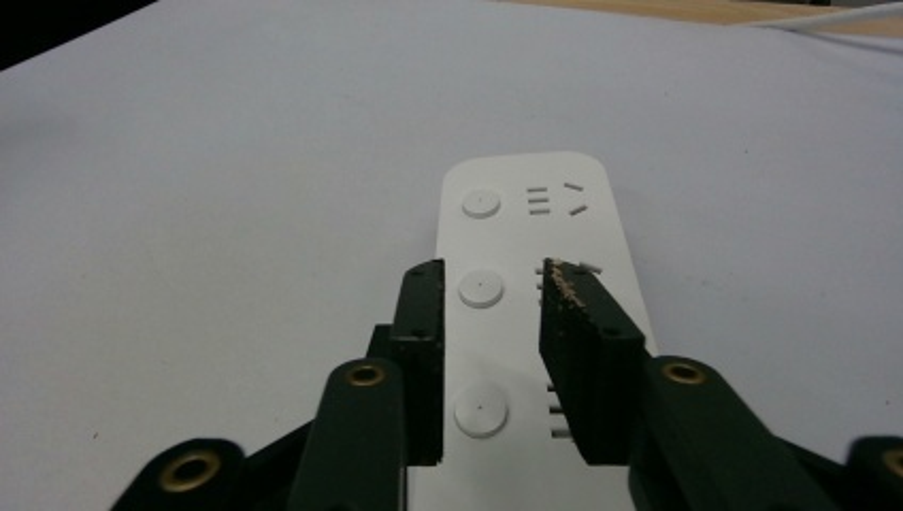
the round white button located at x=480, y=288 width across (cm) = 1.4
